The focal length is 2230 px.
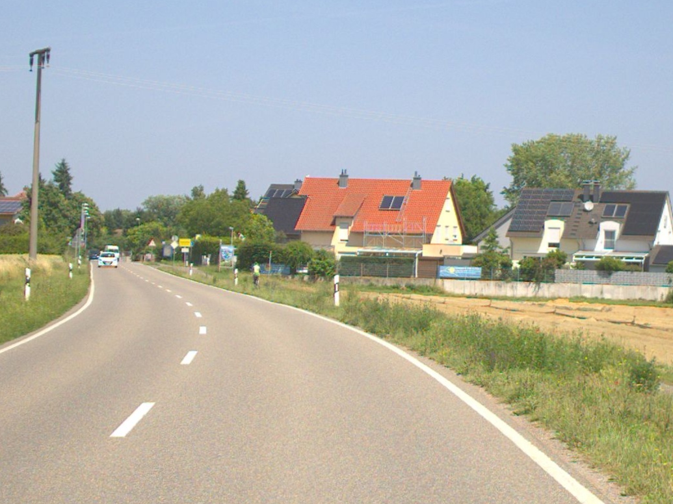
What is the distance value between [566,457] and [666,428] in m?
2.57

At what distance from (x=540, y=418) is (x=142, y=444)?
14.2ft

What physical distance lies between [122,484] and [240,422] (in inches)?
206

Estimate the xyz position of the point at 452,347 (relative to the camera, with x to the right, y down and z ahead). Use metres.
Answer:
(1.73, 1.42, 33.23)

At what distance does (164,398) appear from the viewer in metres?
23.1

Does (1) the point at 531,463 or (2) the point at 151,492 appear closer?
(2) the point at 151,492

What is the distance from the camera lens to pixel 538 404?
21556 mm

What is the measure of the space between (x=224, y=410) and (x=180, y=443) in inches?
132

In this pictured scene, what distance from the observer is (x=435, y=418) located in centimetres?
2011

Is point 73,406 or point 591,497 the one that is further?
point 73,406

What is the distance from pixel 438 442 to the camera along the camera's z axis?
17824 millimetres

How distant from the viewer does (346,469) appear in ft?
51.5

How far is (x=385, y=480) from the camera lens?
1476cm

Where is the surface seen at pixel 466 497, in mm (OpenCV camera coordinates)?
(808, 1519, 13855)

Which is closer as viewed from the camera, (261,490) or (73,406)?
(261,490)

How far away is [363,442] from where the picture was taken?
700 inches

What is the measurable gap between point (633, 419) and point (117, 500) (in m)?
6.55

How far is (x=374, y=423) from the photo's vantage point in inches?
777

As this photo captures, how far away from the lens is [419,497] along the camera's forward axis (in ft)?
45.4

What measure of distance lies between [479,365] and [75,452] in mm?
11843

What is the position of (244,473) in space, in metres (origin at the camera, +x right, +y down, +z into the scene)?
(-0.64, 1.52, 15.32)

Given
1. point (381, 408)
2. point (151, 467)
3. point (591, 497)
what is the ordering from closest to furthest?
point (591, 497), point (151, 467), point (381, 408)

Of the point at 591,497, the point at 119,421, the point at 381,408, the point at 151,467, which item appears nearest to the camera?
the point at 591,497
